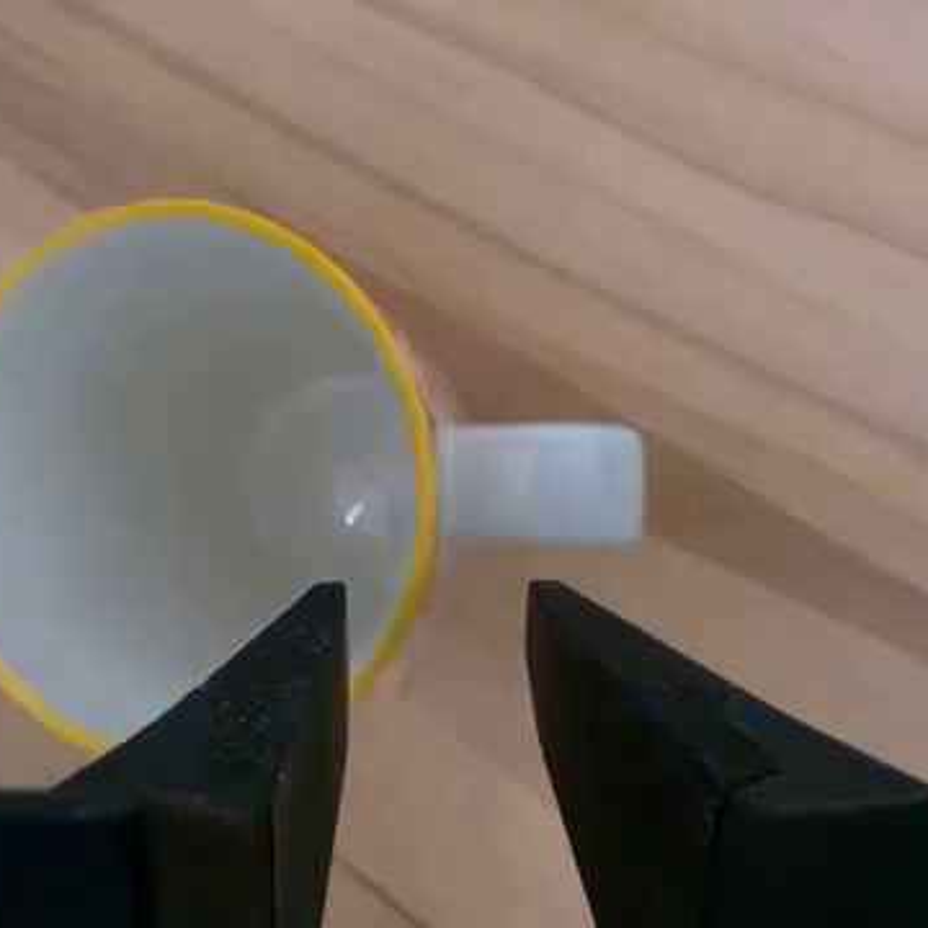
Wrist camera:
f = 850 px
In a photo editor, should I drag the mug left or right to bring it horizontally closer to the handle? right
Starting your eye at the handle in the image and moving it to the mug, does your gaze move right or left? left
